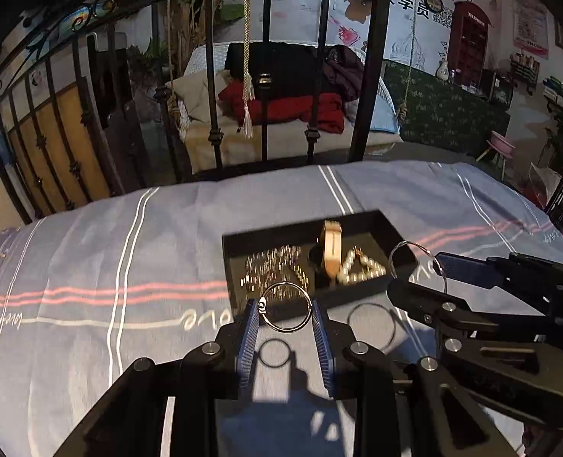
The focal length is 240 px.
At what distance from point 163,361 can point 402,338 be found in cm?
23.8

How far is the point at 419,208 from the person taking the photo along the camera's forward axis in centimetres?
33.2

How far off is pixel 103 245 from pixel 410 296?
363mm

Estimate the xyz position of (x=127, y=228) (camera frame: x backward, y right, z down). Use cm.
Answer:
(-29.0, -22.5, -0.4)

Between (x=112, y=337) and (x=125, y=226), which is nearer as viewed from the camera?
(x=112, y=337)

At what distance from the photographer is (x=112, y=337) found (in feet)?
0.587

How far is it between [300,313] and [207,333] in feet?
0.302

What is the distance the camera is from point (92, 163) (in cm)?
48.2

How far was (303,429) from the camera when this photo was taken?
138mm

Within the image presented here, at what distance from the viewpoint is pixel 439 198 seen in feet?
1.169

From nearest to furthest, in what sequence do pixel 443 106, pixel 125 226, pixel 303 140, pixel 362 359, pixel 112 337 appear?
1. pixel 362 359
2. pixel 112 337
3. pixel 125 226
4. pixel 303 140
5. pixel 443 106

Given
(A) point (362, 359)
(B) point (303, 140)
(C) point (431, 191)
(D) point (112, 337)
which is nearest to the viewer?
(A) point (362, 359)

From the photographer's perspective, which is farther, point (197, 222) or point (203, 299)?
point (197, 222)

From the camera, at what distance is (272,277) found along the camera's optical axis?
0.833 feet

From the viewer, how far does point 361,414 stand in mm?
42

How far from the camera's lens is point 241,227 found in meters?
0.300

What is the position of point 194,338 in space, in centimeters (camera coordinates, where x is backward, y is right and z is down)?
(-19.4, -8.4, 10.4)

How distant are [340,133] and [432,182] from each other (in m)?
0.686

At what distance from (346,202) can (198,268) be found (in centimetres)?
23.0

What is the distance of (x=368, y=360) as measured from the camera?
6.2cm

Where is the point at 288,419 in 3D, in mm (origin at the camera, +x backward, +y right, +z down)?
(-145, 5, 157)

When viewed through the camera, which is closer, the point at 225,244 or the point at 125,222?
the point at 225,244

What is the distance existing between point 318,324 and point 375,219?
0.750 ft
